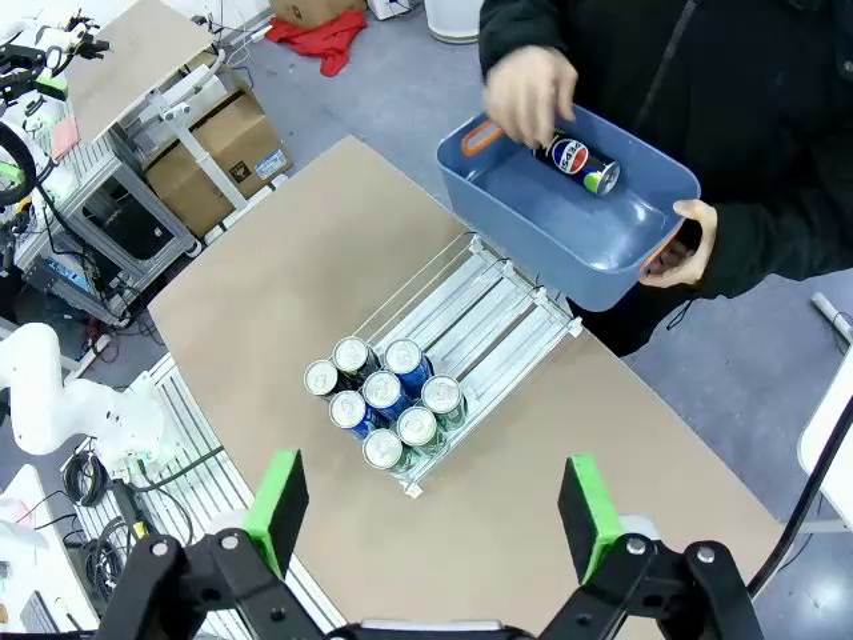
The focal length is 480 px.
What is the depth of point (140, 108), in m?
2.40
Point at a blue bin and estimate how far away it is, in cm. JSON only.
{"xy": [608, 236], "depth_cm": 55.8}
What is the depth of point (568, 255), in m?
0.46
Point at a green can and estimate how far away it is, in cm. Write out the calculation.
Pixel: (419, 430)
Endpoints: (405, 443), (436, 423)
Size in the image = √((436 − 405)² + (443 − 423)²) = 37 px
Actual size ≈ 4.8 cm
Distance from the camera = focal length × actual size / size in the image = 480 × 4.8 / 37 = 62.3 cm
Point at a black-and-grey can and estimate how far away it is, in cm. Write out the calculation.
Pixel: (443, 396)
Endpoints: (433, 412), (461, 390)
Size in the image = √((461 − 433)² + (412 − 390)²) = 36 px
Actual size ≈ 4.6 cm
Distance from the camera = focal length × actual size / size in the image = 480 × 4.6 / 36 = 61.3 cm
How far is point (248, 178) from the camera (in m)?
2.03
